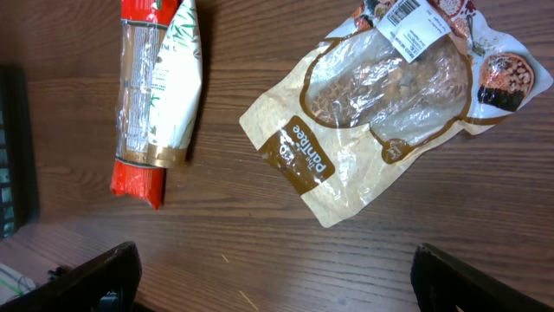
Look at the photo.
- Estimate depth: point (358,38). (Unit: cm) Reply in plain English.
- That's 25.4cm.
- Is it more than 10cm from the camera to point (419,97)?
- yes
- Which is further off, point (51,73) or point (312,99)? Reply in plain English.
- I think point (51,73).
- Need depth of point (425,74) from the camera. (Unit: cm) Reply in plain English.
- Around 22.4cm.
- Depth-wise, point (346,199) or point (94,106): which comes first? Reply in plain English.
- Should be point (346,199).
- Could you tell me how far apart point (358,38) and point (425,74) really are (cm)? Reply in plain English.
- I'd say 6.8cm.
